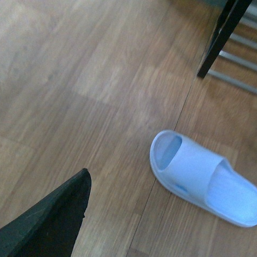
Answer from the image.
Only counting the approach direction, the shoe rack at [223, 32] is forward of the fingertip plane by 34 cm.
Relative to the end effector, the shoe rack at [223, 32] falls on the right.
